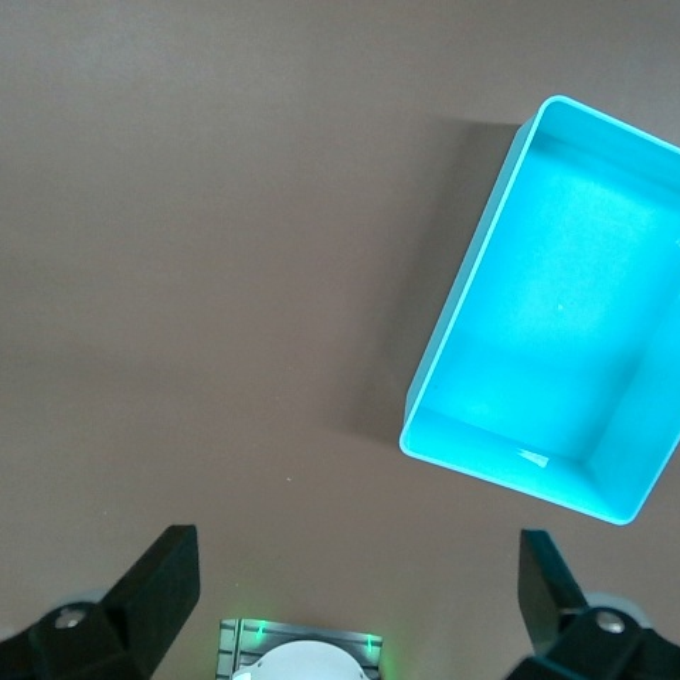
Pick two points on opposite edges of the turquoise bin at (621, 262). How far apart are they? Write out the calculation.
True size ≈ 31.5 cm
Edges: (517, 489), (673, 146)
Size in pixels = √((673 - 517)² + (489 - 146)²) = 377 px
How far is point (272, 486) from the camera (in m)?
0.61
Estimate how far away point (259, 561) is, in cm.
63.3
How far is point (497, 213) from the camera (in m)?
0.42
